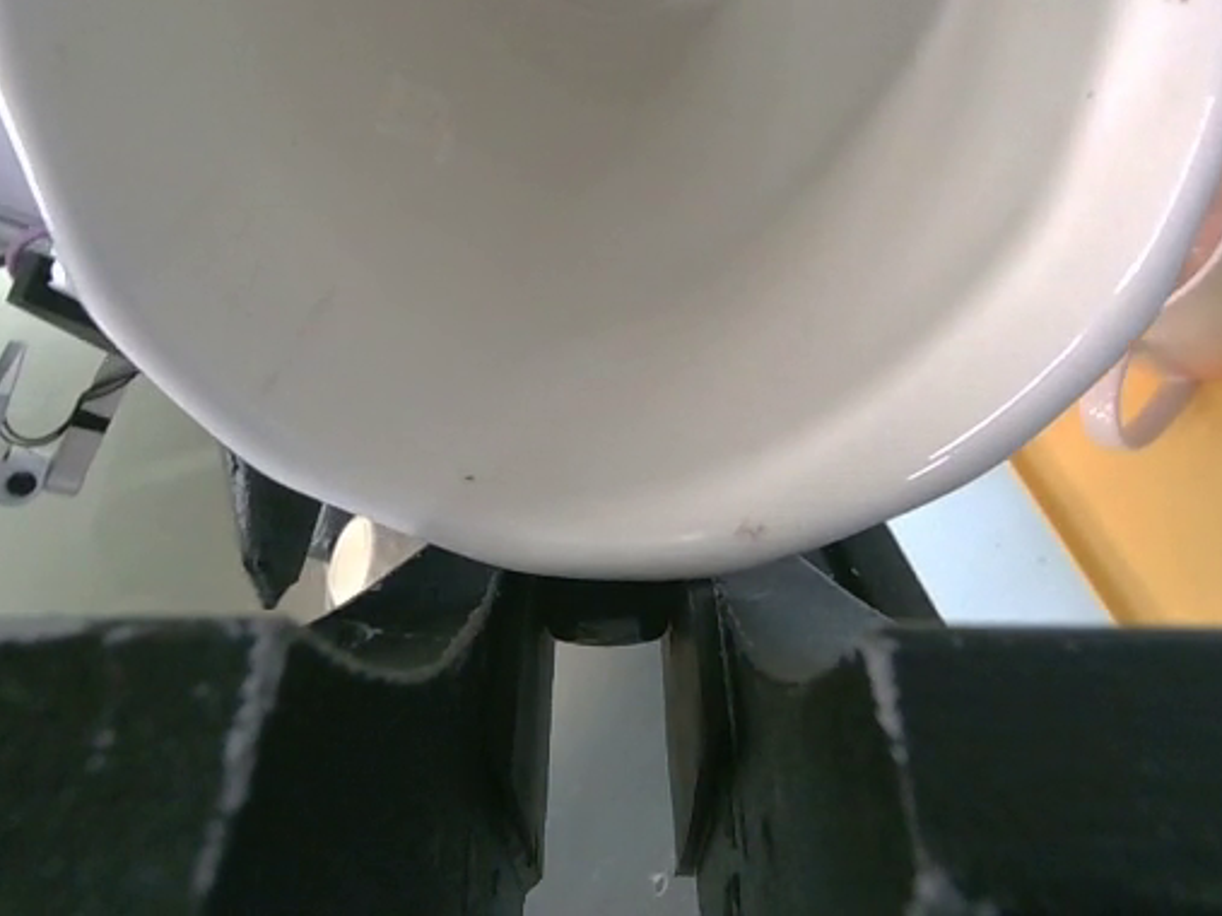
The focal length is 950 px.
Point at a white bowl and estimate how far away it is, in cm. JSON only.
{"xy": [625, 169], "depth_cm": 10.2}
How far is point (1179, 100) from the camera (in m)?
0.080
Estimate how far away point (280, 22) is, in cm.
9.1
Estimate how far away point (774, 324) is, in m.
0.094
